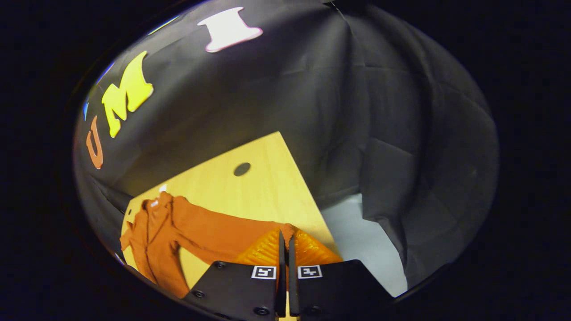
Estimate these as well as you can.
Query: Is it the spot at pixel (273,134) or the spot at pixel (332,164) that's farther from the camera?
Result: Probably the spot at pixel (332,164).
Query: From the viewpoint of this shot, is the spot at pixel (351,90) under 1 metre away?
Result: Yes.
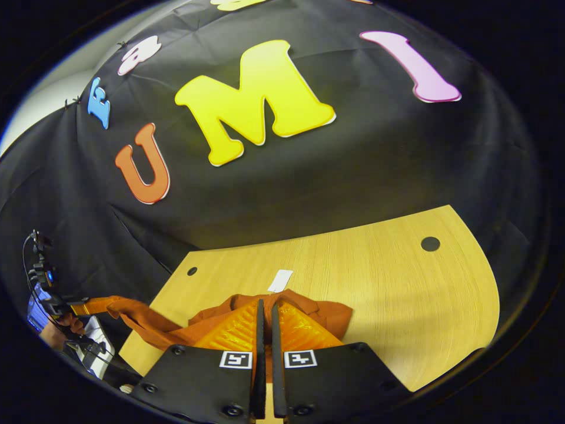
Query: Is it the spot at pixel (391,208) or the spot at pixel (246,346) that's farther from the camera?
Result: Probably the spot at pixel (391,208).
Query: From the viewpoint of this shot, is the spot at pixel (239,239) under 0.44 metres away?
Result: No.
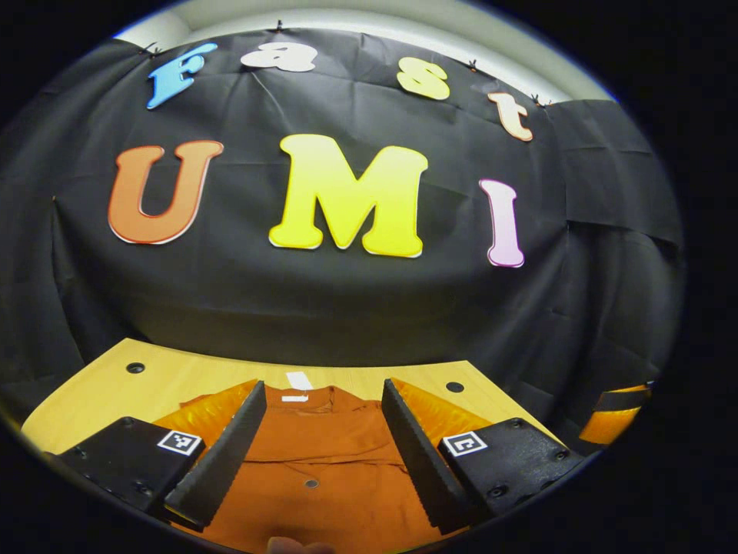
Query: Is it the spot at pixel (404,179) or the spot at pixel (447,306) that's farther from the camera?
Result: Probably the spot at pixel (447,306).
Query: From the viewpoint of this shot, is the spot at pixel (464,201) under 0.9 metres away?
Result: Yes.
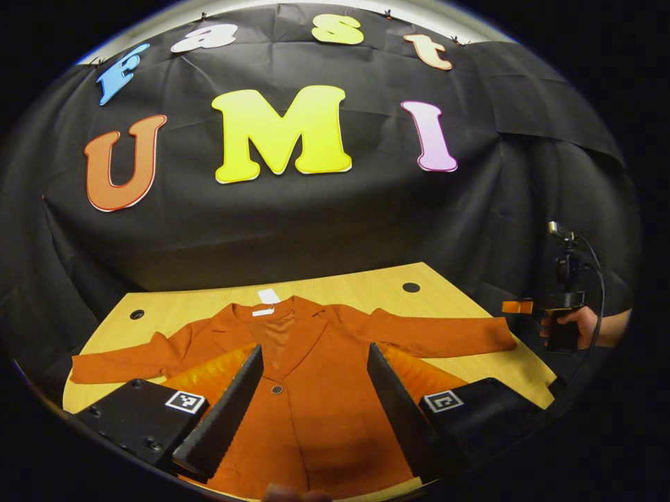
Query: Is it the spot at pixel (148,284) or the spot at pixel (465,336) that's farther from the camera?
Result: Probably the spot at pixel (148,284).
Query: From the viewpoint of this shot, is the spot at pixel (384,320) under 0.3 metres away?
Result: No.
